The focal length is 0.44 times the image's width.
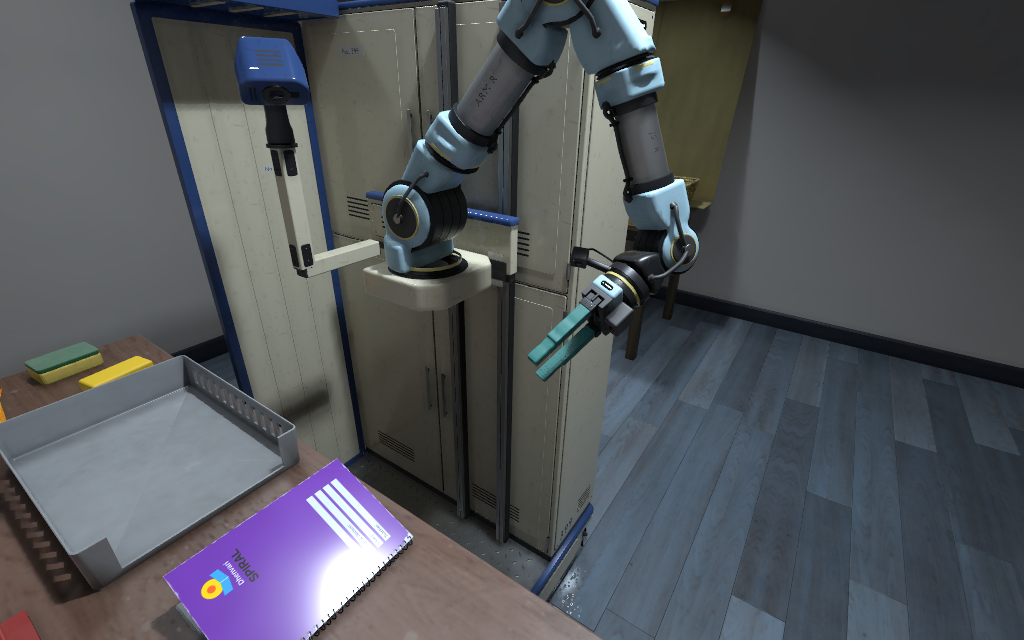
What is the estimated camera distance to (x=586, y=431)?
3.923 ft

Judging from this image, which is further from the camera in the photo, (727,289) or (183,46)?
(727,289)

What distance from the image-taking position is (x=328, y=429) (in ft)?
4.776

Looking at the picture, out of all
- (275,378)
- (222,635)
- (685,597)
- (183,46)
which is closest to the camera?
(222,635)

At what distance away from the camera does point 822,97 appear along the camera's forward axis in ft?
7.917

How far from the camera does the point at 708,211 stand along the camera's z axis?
9.583 ft

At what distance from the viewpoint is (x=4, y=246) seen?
174.7 centimetres

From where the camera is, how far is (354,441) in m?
1.563

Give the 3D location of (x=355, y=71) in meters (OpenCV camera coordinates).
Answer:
(-0.341, -0.541, 1.019)

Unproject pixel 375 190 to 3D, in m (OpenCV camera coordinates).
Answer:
(-0.326, -0.309, 1.118)

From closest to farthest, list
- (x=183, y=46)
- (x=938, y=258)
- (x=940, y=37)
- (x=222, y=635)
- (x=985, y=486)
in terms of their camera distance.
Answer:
(x=222, y=635), (x=183, y=46), (x=985, y=486), (x=940, y=37), (x=938, y=258)

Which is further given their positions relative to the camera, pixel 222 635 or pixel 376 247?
pixel 376 247

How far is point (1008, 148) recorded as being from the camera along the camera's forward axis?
210.8 centimetres

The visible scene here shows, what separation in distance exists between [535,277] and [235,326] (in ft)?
2.442

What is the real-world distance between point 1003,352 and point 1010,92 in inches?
48.73

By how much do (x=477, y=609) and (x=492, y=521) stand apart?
877mm

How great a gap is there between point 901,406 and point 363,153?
2.570 meters

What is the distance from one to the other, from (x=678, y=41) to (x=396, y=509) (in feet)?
9.632

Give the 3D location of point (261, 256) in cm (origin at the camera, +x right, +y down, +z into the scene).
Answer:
(-60.7, -15.4, 113.6)

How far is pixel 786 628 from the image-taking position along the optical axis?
1.274 meters

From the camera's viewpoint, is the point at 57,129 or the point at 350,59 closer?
the point at 350,59

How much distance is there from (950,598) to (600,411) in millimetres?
1185

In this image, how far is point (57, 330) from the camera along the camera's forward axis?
1936mm
